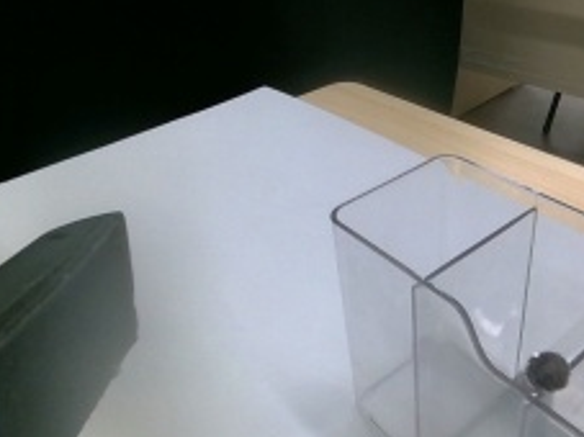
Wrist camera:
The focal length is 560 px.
Operator: What's the 3D distance the spot at (93, 314) to the spot at (469, 399), in millimetres? Just the number.
Robot: 120
Operator: What's the distance from my viewpoint to the spot at (294, 127), in millimetres? Just the number.
Robot: 476
Operator: What's the camera's distance to the spot at (86, 62), in millimetres? Just the number.
Robot: 738
Operator: How far would I have to move to get from the spot at (438, 386) to the spot at (490, 122) in a straight line, in millimetres? Just the number.
Robot: 1844
